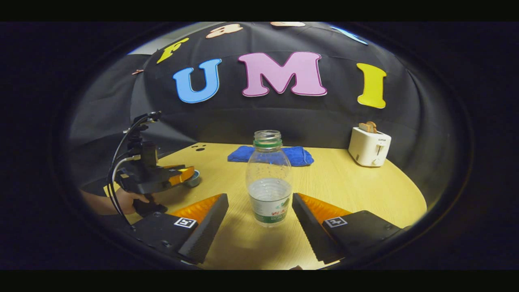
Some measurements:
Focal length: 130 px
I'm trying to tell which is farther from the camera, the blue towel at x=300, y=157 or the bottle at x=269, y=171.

blue towel

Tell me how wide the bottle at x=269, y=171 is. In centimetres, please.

5.9

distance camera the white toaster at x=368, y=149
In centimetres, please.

35.6

